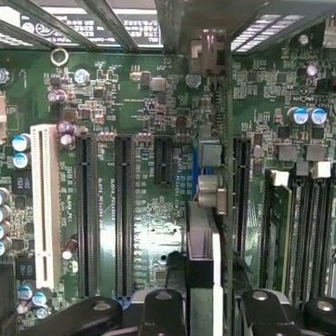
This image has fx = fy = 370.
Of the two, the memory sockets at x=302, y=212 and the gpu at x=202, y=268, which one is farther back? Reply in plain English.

Probably the memory sockets.

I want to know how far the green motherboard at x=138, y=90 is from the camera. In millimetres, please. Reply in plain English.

Somewhere near 192 mm.

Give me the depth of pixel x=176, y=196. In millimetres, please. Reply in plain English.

I'd say 202 mm.

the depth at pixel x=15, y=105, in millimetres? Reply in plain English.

About 193 mm from the camera.

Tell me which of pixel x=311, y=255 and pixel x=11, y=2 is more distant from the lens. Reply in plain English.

I'd go with pixel x=311, y=255.

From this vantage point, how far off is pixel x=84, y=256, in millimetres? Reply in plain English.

206 mm, roughly.

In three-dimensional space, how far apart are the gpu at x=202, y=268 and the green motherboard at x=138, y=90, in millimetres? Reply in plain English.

It comes to 102 mm.

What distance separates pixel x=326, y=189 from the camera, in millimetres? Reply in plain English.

I'd estimate 196 mm.

